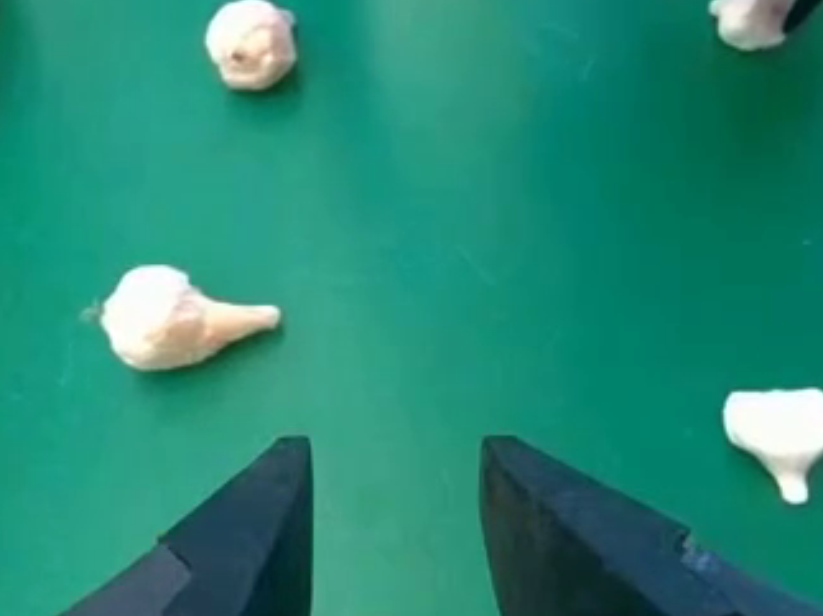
Is the garlic bulb at pixel (248, 31) inside 620 millimeters of the manipulator's finger tips? (yes/no) Yes.
